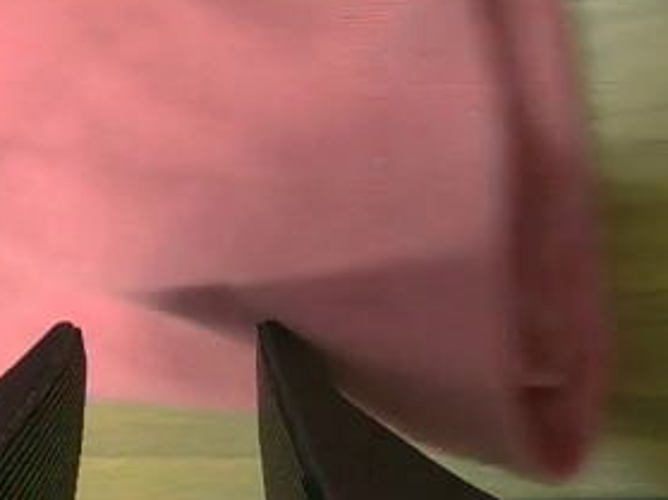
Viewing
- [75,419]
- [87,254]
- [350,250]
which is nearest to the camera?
[75,419]

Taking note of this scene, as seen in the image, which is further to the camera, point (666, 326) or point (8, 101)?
point (8, 101)

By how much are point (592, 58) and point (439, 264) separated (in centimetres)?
3.7

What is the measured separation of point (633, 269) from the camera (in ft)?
0.436

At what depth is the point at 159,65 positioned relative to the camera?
0.161 m

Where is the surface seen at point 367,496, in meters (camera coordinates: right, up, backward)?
(0.003, -0.021, -0.083)

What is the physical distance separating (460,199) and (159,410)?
8.4cm

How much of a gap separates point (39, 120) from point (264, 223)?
0.179ft

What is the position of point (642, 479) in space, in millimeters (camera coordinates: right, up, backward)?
(43, -33, -143)

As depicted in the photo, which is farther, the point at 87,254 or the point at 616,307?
the point at 87,254

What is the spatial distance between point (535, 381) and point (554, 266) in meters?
0.017

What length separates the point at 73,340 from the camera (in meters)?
0.136

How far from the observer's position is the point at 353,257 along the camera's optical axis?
0.499 feet

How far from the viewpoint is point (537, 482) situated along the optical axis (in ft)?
0.483

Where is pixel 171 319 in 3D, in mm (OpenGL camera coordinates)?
(-31, -13, -177)

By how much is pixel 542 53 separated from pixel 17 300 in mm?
123

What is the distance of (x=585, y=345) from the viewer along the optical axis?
0.139m

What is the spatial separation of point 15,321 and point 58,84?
57 millimetres

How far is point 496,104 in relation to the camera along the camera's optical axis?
0.132 m

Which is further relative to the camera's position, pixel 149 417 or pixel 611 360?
pixel 149 417

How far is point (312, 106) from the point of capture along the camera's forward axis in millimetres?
148

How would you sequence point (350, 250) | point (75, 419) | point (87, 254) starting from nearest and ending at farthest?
point (75, 419), point (350, 250), point (87, 254)

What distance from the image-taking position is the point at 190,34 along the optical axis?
0.509ft
